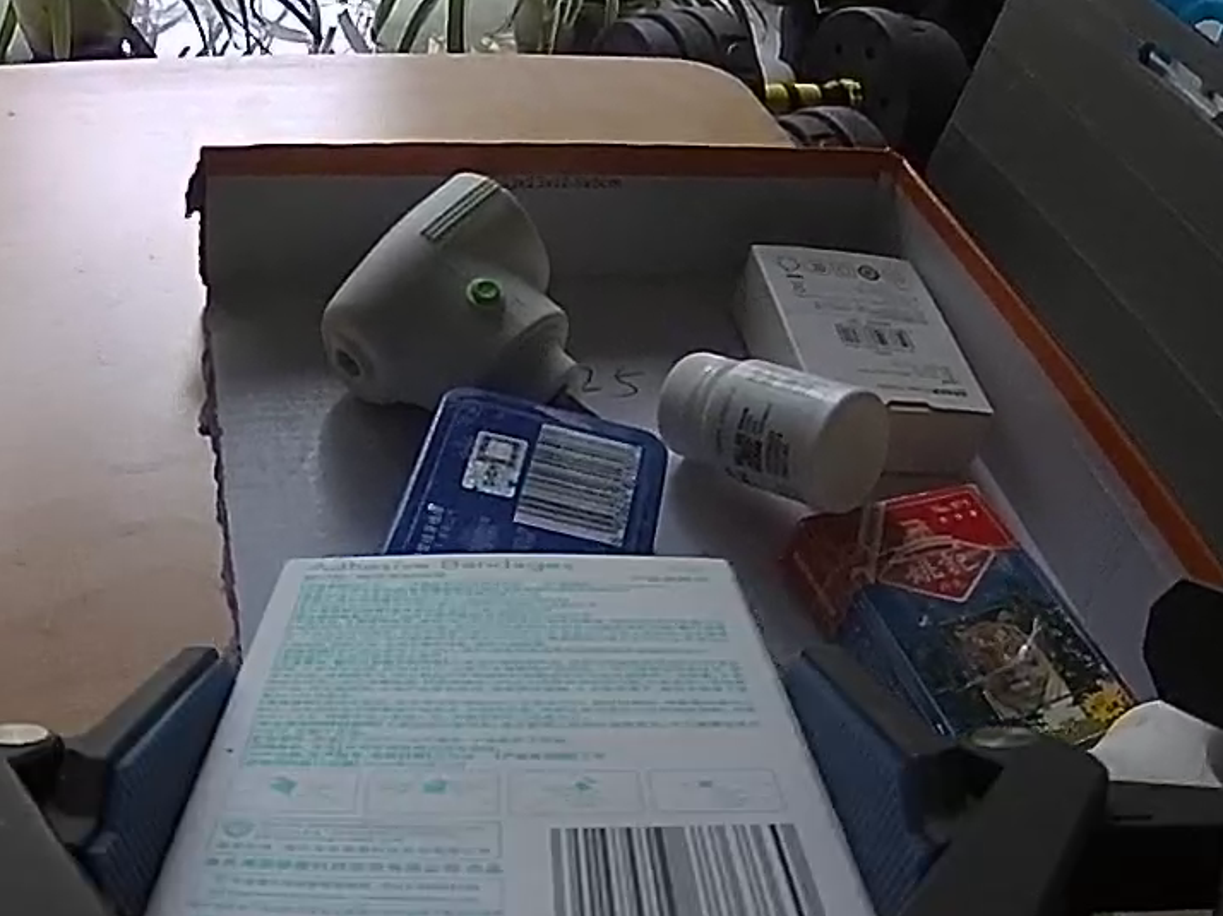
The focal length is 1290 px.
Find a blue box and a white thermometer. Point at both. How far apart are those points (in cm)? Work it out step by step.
Blue box: pixel (528, 473), depth ≈ 29.4 cm
White thermometer: pixel (434, 293), depth ≈ 32.6 cm
Difference across the image ≈ 5.0 cm
Depth difference = 32.6 - 29.4 = 3.2 cm
Total distance = √(difference across the image² + depth difference²) = √(5.0² + 3.2²) = 5.9 cm
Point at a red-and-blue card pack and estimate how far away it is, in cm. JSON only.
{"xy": [965, 610], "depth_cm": 29.7}
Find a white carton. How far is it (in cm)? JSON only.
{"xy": [862, 327], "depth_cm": 36.9}
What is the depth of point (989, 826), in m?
0.081
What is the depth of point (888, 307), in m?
0.380
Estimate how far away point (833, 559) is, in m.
0.306
